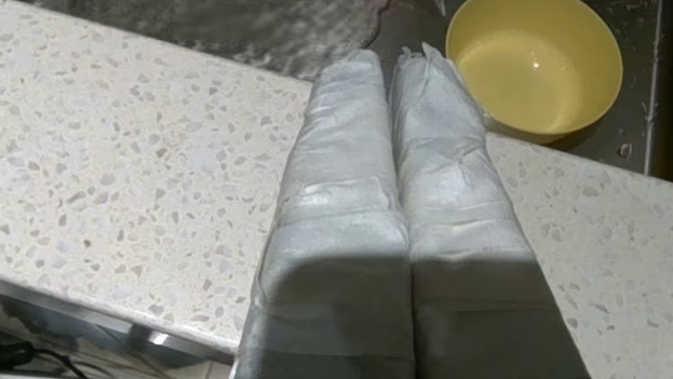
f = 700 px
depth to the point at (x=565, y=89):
0.44 meters
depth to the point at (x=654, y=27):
0.47 meters
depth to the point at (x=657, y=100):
0.45 meters
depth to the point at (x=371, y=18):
0.48 meters
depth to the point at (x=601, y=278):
0.22 meters
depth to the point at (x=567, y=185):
0.23 meters
